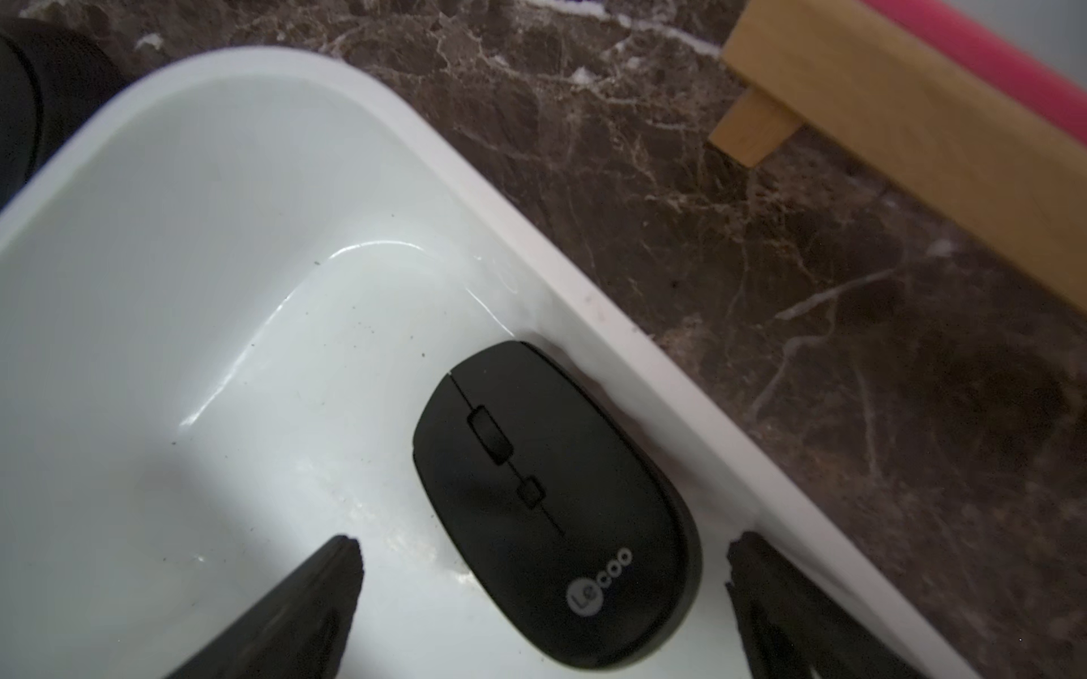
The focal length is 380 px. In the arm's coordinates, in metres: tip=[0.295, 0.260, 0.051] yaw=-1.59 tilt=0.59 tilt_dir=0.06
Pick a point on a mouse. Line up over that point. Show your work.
Mouse: pixel (553, 506)
Spot straight below the gripper: (542, 545)
Offset right in the picture: about 0.003 m
Offset up in the picture: about 0.010 m
Picture right, in the arm's axes = (cos(yaw), sin(yaw)) = (cos(-1.59), sin(-1.59)) = (-0.019, -1.000)
Picture up, in the arm's axes = (-sin(yaw), cos(yaw)) = (1.000, -0.019)
Move = offset right * picture right + offset up * picture up = 0.003 * (-0.019, -1.000) + 0.010 * (1.000, -0.019) = (0.010, -0.003) m
Target = tip + move = (0.295, 0.260) + (0.010, -0.003) = (0.305, 0.257) m
Length of the move = sqrt(0.010^2 + (-0.003)^2) = 0.010 m
Lined up already (within 0.02 m)? 0.010 < 0.02, so yes
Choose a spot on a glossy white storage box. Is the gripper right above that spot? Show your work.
Glossy white storage box: pixel (178, 205)
Spot straight below the gripper: (542, 545)
Offset right in the picture: about -0.091 m
Offset up in the picture: about 0.081 m
Picture right, in the arm's axes = (cos(yaw), sin(yaw)) = (cos(-1.59), sin(-1.59)) = (-0.019, -1.000)
Picture up, in the arm's axes = (-sin(yaw), cos(yaw)) = (1.000, -0.019)
Move = offset right * picture right + offset up * picture up = -0.091 * (-0.019, -1.000) + 0.081 * (1.000, -0.019) = (0.083, 0.089) m
Target = tip + move = (0.295, 0.260) + (0.083, 0.089) = (0.378, 0.349) m
Length of the move = sqrt(0.083^2 + 0.089^2) = 0.122 m
Lined up (within 0.02 m)? 0.122 >= 0.02, so no
